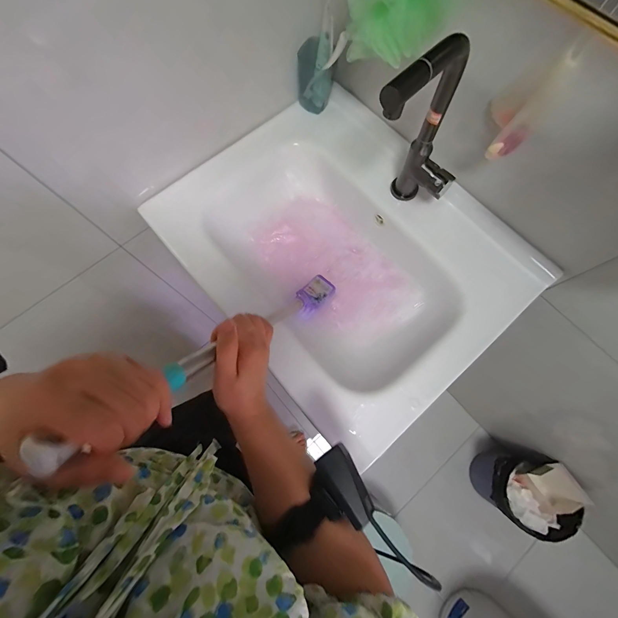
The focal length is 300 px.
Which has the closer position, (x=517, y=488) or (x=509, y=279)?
(x=509, y=279)

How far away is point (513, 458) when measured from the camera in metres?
1.046

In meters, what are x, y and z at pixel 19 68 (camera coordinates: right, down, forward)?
(-0.355, -0.294, 0.370)

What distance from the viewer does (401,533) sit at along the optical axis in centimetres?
92.3

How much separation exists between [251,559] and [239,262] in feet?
1.679

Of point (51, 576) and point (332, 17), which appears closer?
point (51, 576)

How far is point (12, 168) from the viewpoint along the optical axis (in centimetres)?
44.8

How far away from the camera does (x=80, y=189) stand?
0.530m

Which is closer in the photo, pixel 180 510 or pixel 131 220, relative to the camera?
pixel 180 510

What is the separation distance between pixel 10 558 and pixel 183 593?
9.1 cm

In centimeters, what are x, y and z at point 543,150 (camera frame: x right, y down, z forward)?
(37.4, -25.3, 48.2)

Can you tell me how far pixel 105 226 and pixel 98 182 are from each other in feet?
0.278

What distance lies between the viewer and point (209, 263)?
59.9 centimetres

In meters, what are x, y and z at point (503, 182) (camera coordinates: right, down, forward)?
(0.340, -0.221, 0.528)

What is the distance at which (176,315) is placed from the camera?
793mm

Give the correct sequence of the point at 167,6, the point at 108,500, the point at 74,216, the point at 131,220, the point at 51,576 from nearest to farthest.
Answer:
the point at 51,576, the point at 108,500, the point at 167,6, the point at 74,216, the point at 131,220

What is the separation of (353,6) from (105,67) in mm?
360

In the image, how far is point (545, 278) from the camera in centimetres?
53.2

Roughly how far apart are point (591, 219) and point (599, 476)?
1078 millimetres

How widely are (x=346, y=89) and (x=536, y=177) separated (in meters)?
0.382

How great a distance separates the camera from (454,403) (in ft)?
4.833

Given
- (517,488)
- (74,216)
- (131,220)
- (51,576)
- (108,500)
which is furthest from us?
(517,488)

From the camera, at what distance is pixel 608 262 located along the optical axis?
46.3 cm
